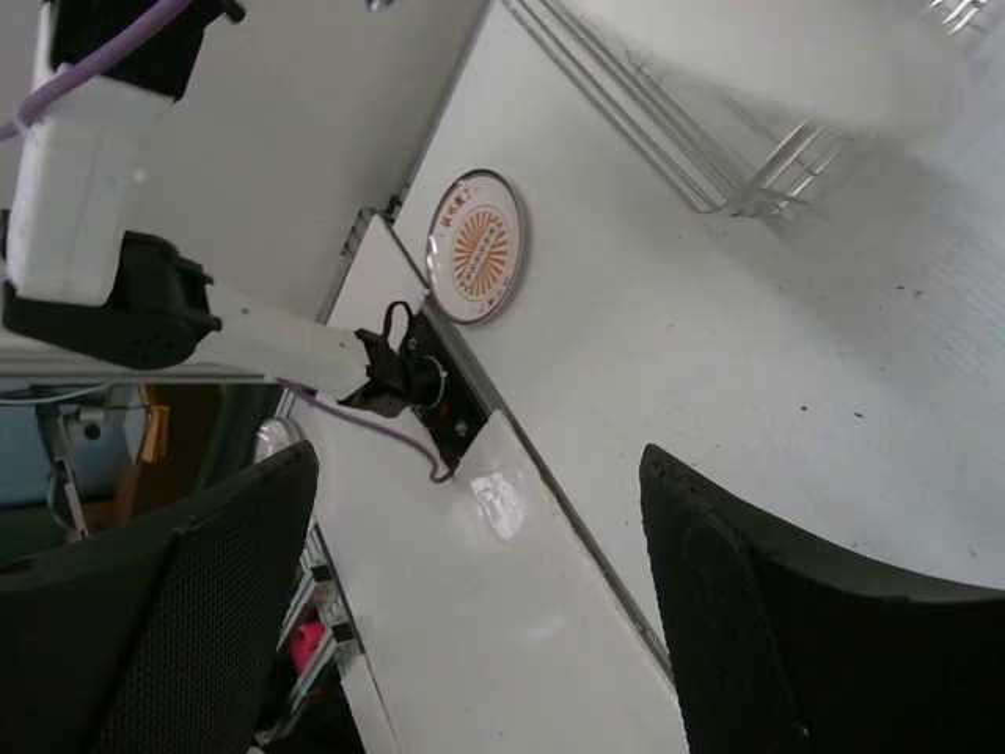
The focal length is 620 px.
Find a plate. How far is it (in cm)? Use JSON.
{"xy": [476, 231], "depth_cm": 73.1}
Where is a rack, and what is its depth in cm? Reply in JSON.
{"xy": [734, 157], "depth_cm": 49.2}
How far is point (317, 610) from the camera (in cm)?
105.4
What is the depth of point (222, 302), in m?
0.524
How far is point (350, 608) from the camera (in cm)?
98.4
